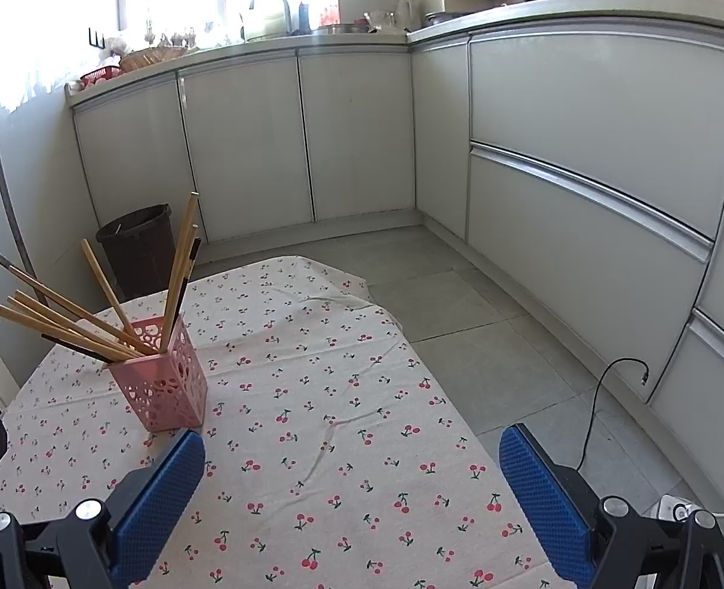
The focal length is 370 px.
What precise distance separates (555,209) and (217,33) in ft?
5.396

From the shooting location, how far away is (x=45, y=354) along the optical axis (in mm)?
652

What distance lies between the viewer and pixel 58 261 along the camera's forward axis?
31.04 inches

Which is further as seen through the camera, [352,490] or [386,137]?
[386,137]

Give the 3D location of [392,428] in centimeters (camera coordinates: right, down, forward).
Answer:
(3.0, 12.6, 33.3)

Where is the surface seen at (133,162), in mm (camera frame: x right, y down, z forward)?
(-774, -472, 1034)

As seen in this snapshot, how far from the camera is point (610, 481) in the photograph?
0.480 m

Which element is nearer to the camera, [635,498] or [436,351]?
[635,498]

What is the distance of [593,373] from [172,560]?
2.740 feet

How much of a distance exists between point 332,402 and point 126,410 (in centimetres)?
25.3

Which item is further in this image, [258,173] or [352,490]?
[258,173]

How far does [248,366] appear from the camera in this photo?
16.56 inches

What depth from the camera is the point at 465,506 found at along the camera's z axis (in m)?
0.253

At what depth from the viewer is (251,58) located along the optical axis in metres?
0.999

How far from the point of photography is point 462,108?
0.944 m

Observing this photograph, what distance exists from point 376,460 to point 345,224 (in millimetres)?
1184

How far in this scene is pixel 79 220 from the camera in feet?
3.074

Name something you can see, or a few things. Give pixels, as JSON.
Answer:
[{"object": "cable", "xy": [592, 412]}]
